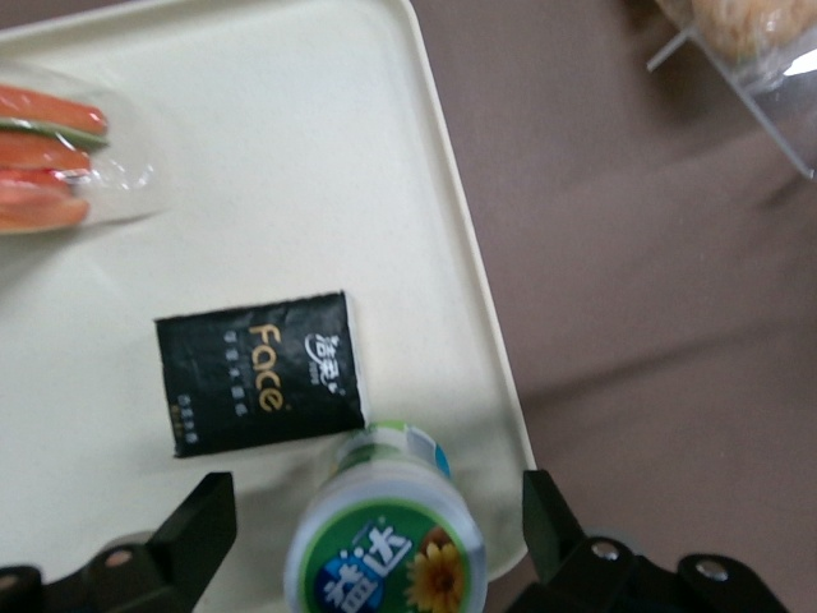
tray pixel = (255, 178)
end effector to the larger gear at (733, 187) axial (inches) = not in this picture
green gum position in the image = (387, 545)
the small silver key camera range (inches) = small silver key not visible
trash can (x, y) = not found
